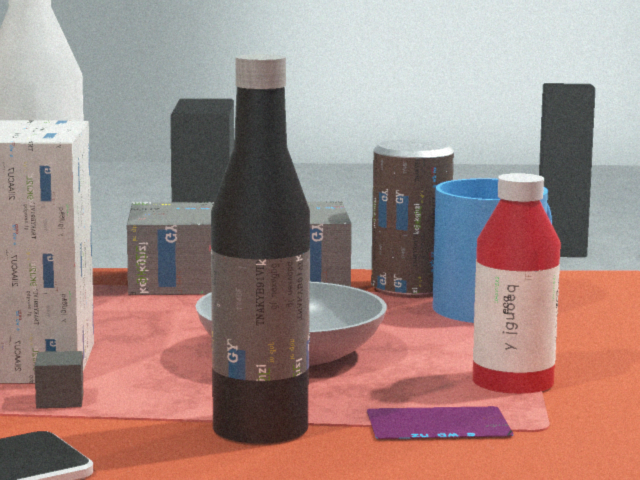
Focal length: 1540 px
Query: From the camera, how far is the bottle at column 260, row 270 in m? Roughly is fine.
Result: About 0.91 metres.
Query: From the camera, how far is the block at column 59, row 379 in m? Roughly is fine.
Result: About 0.99 metres.
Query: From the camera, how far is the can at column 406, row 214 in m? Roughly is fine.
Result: About 1.24 metres.
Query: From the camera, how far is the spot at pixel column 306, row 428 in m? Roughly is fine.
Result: About 0.95 metres.
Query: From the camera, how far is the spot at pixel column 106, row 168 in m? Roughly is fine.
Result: About 5.56 metres.
